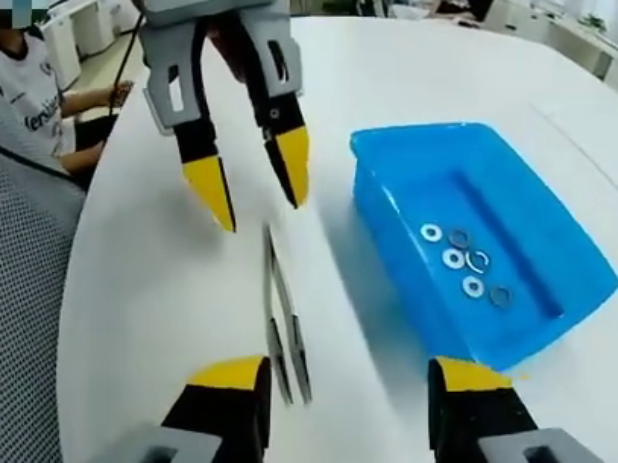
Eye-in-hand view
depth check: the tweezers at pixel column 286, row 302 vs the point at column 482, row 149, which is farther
the point at column 482, row 149

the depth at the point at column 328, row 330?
17.2 cm

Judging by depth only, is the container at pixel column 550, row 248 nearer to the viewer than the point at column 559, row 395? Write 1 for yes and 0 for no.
0

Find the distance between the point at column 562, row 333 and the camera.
10.9 cm

